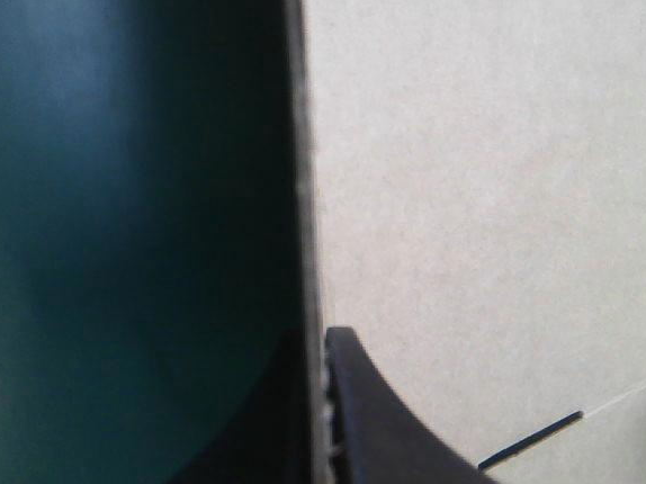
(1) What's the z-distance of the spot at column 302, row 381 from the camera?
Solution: 94 millimetres.
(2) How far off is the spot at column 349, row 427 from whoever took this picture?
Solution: I'd say 80 millimetres.
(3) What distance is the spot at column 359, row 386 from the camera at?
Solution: It's about 91 millimetres away.
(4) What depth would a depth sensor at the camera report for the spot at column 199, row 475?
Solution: I'd say 69 millimetres.
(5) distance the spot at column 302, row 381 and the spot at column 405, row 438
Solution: roughly 23 millimetres
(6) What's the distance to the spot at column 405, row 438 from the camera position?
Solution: 77 millimetres from the camera.
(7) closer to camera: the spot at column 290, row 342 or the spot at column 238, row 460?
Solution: The spot at column 238, row 460 sits closer.
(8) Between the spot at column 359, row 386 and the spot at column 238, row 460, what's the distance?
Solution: They're about 26 millimetres apart.
